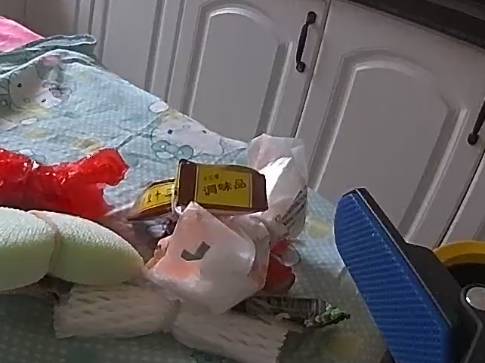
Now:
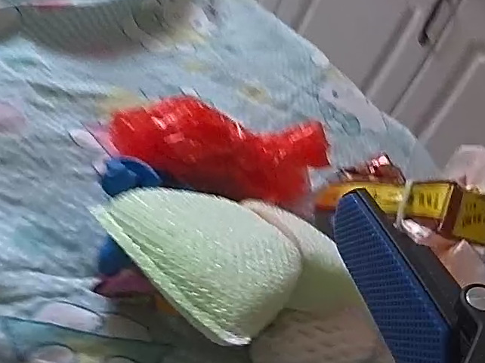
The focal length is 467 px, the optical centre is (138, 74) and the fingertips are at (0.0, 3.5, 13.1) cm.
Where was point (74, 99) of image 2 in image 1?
out of view
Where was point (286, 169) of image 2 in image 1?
[75, 186]
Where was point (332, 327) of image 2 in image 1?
[112, 295]
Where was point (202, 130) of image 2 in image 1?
[0, 167]
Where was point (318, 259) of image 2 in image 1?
[76, 239]
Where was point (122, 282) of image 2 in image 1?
out of view
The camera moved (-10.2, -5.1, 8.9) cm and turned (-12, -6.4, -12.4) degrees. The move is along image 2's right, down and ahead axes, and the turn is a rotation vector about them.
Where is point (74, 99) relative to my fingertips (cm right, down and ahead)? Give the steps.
Same point in image 1: out of view, so can't triangulate
Depth by eye ~ 31.4 cm
Right of the camera = (x - centre x) * depth / focal length = (74 - 138) * 31.4 / 467 = -4.3 cm
Down from the camera = (y - centre y) * depth / focal length = (99 - 74) * 31.4 / 467 = 1.7 cm
From the fingertips = (right, down, depth) - fingertips = (-4.3, 1.7, 31.4) - (0.0, 3.5, 13.1) = (-4.3, -1.8, 18.3) cm
Between the fingers? no
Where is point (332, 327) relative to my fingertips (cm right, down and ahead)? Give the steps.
Same point in image 1: (112, 295)
Lens distortion: too large to triangulate
Depth by eye ~ 19.0 cm
Right of the camera ~ 9.5 cm
Down from the camera ~ 12.4 cm
From the fingertips = (right, down, depth) - fingertips = (9.5, 12.4, 19.0) - (0.0, 3.5, 13.1) = (9.5, 8.9, 5.9) cm
Between the fingers? no
